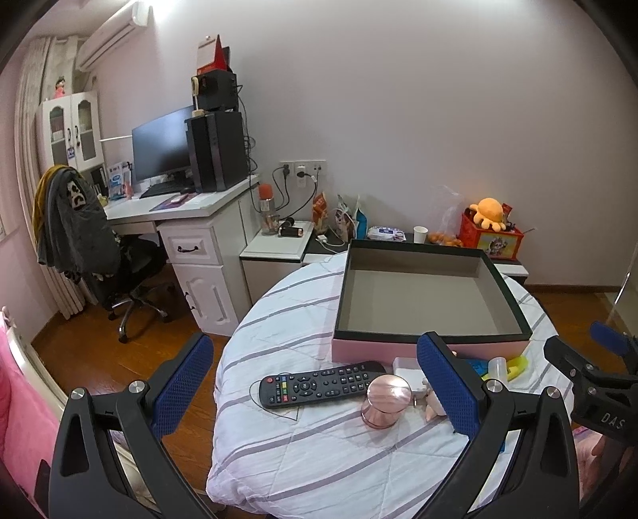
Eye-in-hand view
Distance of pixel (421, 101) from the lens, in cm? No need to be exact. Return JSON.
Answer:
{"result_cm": 93}
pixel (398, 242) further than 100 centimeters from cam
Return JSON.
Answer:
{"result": false}
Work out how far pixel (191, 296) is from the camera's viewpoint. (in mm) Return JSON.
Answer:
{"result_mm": 1109}
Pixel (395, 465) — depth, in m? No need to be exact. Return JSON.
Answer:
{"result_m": 0.17}
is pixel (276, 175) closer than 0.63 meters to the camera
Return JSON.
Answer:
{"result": false}
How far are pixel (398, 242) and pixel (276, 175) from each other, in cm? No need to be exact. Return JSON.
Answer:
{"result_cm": 99}
